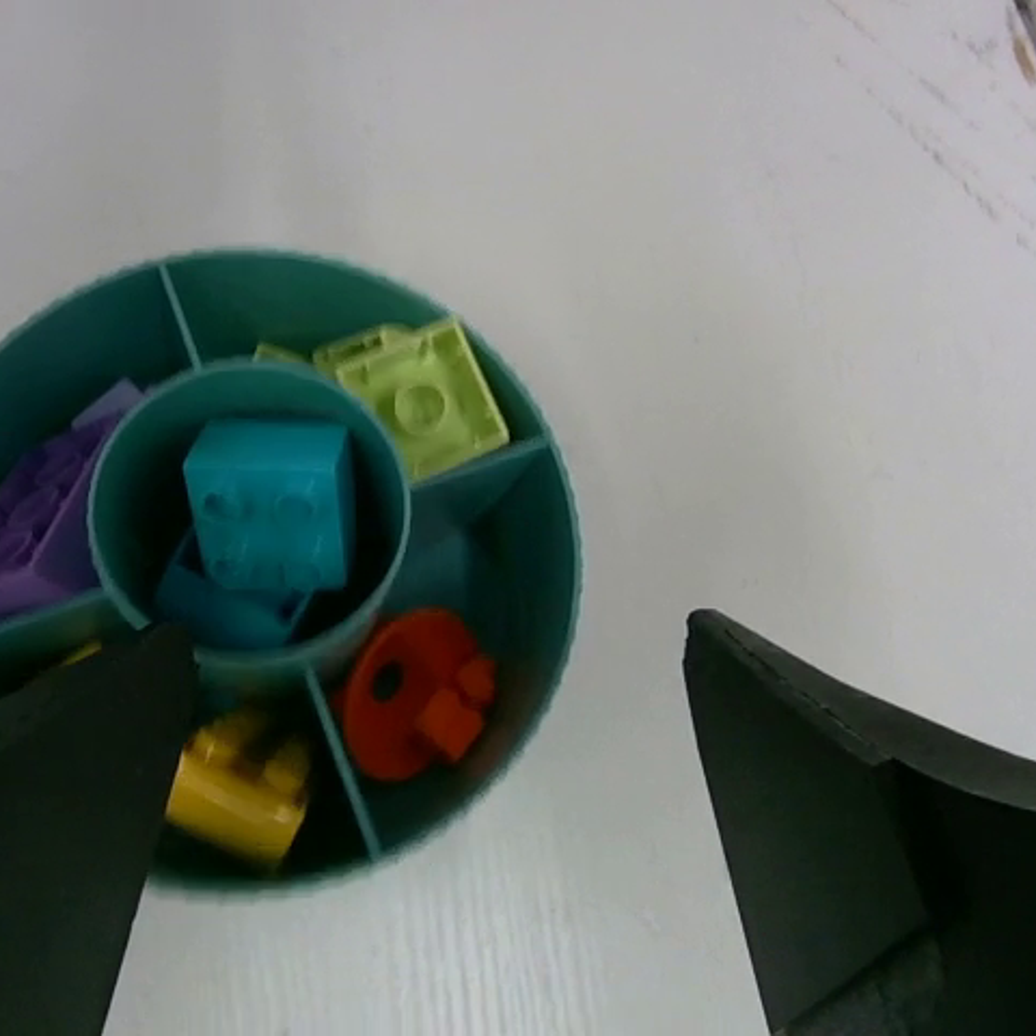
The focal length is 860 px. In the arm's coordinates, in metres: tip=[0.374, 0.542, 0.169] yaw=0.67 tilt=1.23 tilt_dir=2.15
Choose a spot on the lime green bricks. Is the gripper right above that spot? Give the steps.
Lime green bricks: pixel (411, 400)
Spot straight below the gripper: (376, 705)
Gap right in the image ≈ 0.000 m
Gap up in the image ≈ 0.065 m
Image right, in the arm's axes = (cos(yaw), sin(yaw)) = (cos(0.67), sin(0.67)) = (0.784, 0.621)
Image up, in the arm's axes = (-sin(yaw), cos(yaw)) = (-0.621, 0.784)
Move = gap right * image right + gap up * image up = 0.000 * (0.784, 0.621) + 0.065 * (-0.621, 0.784) = (-0.040, 0.051) m
Goal = tip + move = (0.374, 0.542) + (-0.040, 0.051) = (0.334, 0.593) m
Distance to move = sqrt((-0.040)^2 + 0.051^2) = 0.065 m
Lined up (within 0.02 m)? 0.065 >= 0.02, so no
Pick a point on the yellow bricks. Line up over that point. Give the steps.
Yellow bricks: pixel (240, 788)
Spot straight below the gripper: (376, 705)
Gap right in the image ≈ -0.034 m
Gap up in the image ≈ -0.023 m
Image right, in the arm's axes = (cos(yaw), sin(yaw)) = (cos(0.67), sin(0.67)) = (0.784, 0.621)
Image up, in the arm's axes = (-sin(yaw), cos(yaw)) = (-0.621, 0.784)
Move = gap right * image right + gap up * image up = -0.034 * (0.784, 0.621) + (-0.023) * (-0.621, 0.784) = (-0.012, -0.039) m
Goal = tip + move = (0.374, 0.542) + (-0.012, -0.039) = (0.362, 0.503) m
Distance to move = sqrt((-0.012)^2 + (-0.039)^2) = 0.041 m
Lined up already (within 0.02 m)? 0.041 >= 0.02, so no
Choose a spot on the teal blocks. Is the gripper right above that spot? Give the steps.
Teal blocks: pixel (270, 501)
Spot straight below the gripper: (376, 705)
Gap right in the image ≈ -0.031 m
Gap up in the image ≈ 0.032 m
Image right, in the arm's axes = (cos(yaw), sin(yaw)) = (cos(0.67), sin(0.67)) = (0.784, 0.621)
Image up, in the arm's axes = (-sin(yaw), cos(yaw)) = (-0.621, 0.784)
Move = gap right * image right + gap up * image up = -0.031 * (0.784, 0.621) + 0.032 * (-0.621, 0.784) = (-0.044, 0.006) m
Goal = tip + move = (0.374, 0.542) + (-0.044, 0.006) = (0.330, 0.548) m
Distance to move = sqrt((-0.044)^2 + 0.006^2) = 0.044 m
Lined up (within 0.02 m)? 0.044 >= 0.02, so no
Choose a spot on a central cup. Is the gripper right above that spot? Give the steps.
Central cup: pixel (253, 376)
Spot straight below the gripper: (376, 705)
Gap right in the image ≈ -0.036 m
Gap up in the image ≈ 0.058 m
Image right, in the arm's axes = (cos(yaw), sin(yaw)) = (cos(0.67), sin(0.67)) = (0.784, 0.621)
Image up, in the arm's axes = (-sin(yaw), cos(yaw)) = (-0.621, 0.784)
Move = gap right * image right + gap up * image up = -0.036 * (0.784, 0.621) + 0.058 * (-0.621, 0.784) = (-0.064, 0.023) m
Goal = tip + move = (0.374, 0.542) + (-0.064, 0.023) = (0.310, 0.565) m
Distance to move = sqrt((-0.064)^2 + 0.023^2) = 0.068 m
Lined up (within 0.02 m)? 0.068 >= 0.02, so no
